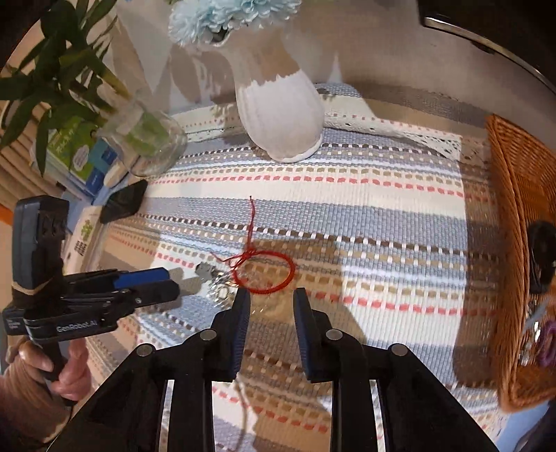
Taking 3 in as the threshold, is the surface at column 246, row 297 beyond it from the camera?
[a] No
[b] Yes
[b]
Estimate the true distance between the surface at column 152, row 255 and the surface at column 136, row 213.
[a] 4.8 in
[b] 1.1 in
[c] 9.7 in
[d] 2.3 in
[a]
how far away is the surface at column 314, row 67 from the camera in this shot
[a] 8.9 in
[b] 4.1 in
[a]
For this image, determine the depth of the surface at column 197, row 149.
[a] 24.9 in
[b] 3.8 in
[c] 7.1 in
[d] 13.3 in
[d]
